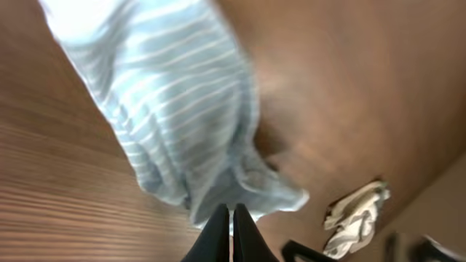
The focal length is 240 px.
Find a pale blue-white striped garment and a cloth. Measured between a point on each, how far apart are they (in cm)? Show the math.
Pale blue-white striped garment: pixel (153, 50), depth ~ 14.0 cm
Cloth: pixel (353, 214), depth ~ 45.4 cm
Offset in the image plane ~ 34.9 cm
Depth offset = 45.4 - 14.0 = 31.4 cm
Total distance = sqrt(offset in the image plane**2 + depth offset**2) = sqrt(34.9**2 + 31.4**2) = 46.9 cm
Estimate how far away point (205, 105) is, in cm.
17.7
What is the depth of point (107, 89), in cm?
13.9
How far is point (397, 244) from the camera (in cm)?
22.6
